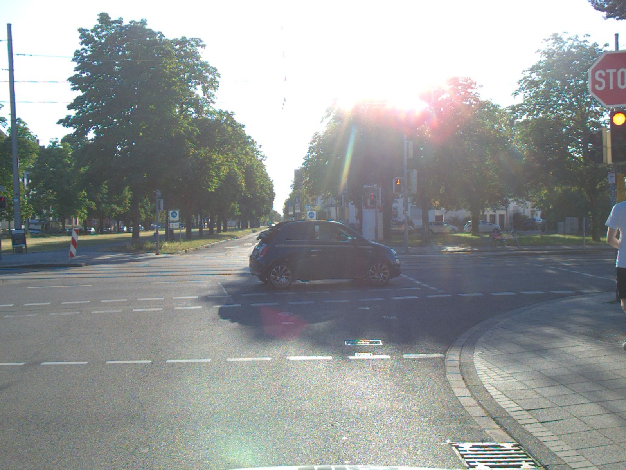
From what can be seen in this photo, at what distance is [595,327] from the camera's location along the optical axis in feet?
27.5

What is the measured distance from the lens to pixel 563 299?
12.1m

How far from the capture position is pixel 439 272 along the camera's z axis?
17.4m

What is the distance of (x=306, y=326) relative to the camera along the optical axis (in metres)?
9.43

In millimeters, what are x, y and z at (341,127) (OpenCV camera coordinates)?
(2115, -7616, 47025)

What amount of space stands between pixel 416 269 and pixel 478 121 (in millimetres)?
21165

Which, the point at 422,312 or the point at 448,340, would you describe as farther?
the point at 422,312

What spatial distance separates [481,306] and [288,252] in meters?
4.48

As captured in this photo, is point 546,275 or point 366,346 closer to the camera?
point 366,346

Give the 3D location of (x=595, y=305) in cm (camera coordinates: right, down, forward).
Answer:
(463, 110, 1035)

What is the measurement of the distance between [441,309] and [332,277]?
147 inches

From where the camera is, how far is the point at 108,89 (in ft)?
117

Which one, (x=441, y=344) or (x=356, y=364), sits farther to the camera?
(x=441, y=344)

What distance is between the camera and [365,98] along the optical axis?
44670mm

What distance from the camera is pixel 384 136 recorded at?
34.8 m

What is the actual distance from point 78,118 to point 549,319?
33398 mm

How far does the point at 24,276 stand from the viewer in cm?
1829

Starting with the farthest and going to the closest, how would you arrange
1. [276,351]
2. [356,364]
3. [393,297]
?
[393,297] > [276,351] > [356,364]

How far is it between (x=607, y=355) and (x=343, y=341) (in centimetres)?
317

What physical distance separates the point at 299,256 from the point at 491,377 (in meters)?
8.03

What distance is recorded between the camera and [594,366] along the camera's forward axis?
639cm

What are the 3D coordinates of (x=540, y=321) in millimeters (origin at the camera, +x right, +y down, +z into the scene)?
(3360, 1212, 9316)

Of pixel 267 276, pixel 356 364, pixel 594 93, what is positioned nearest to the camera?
pixel 356 364
